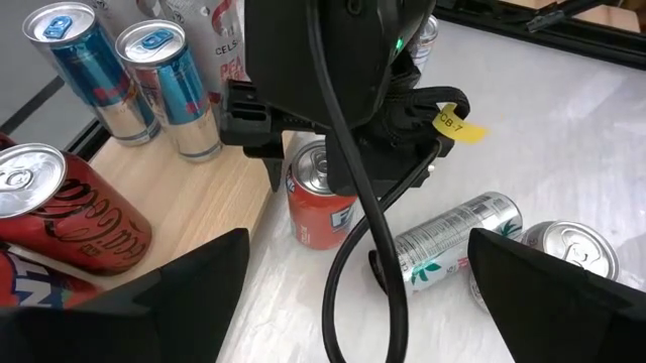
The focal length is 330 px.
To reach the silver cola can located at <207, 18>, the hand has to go left.
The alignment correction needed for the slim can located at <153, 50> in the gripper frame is 0.14 m left and 0.07 m up.
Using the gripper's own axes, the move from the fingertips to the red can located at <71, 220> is 0.17 m left, 0.04 m down and 0.09 m forward.
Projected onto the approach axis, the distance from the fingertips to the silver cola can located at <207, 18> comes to 0.21 m.
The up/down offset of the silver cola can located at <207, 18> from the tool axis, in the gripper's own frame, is 0.09 m up.
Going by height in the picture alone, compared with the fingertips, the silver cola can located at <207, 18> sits higher.
